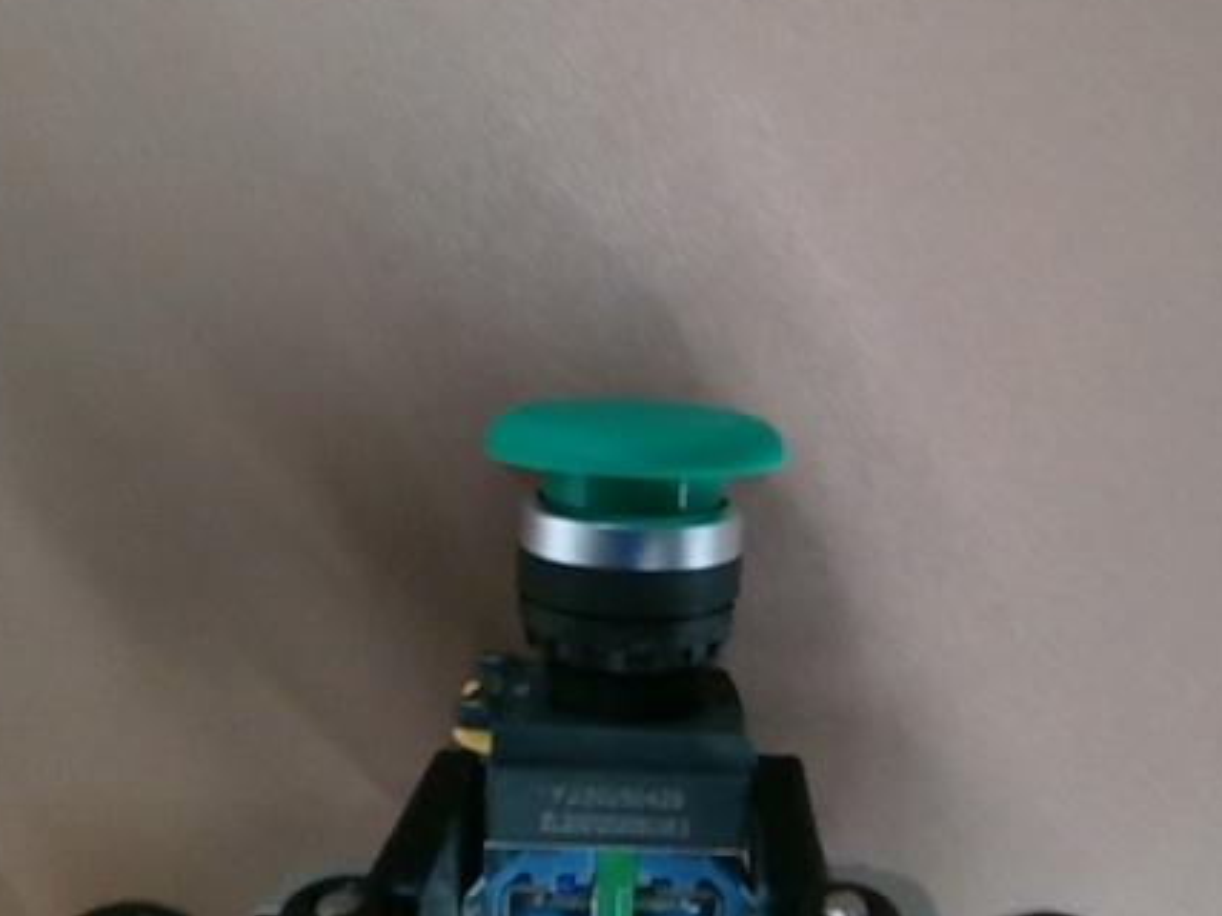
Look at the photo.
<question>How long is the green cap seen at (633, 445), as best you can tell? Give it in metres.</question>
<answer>0.036 metres.</answer>
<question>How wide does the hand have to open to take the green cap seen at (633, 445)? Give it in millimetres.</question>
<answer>16 millimetres.</answer>
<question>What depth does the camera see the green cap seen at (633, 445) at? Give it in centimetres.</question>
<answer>13.4 centimetres.</answer>
